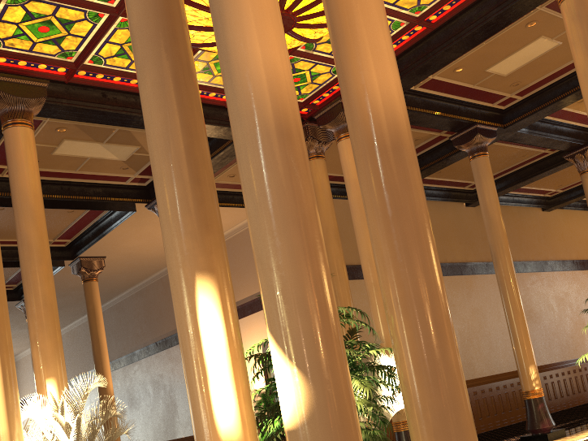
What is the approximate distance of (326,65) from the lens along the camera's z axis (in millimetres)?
10650

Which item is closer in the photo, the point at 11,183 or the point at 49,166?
the point at 11,183

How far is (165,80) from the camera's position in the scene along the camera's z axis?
421cm

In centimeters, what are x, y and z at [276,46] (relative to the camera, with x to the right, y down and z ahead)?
(-9, -84, 358)

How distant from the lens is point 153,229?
17147 millimetres

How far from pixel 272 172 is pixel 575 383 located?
19.1 metres

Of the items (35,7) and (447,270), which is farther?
(447,270)

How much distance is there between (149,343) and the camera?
2181cm

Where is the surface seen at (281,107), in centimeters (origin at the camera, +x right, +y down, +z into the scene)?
(-6, -53, 348)

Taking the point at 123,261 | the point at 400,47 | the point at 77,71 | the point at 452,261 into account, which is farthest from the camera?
the point at 123,261

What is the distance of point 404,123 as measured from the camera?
4031mm

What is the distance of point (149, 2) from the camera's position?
14.3 feet

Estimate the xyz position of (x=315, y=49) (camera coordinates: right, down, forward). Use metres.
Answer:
(0.28, -2.34, 10.17)

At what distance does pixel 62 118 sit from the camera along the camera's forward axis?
10.0 metres

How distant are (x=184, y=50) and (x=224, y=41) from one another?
791mm

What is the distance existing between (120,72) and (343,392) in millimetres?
7562

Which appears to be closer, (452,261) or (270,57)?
(270,57)

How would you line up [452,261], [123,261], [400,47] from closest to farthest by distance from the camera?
[400,47] → [452,261] → [123,261]

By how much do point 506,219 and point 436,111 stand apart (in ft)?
28.4

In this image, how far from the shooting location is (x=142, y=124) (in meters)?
10.7

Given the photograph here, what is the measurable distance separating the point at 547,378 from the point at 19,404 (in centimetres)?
1584

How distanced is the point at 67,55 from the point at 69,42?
29cm

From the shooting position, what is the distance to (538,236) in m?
21.0
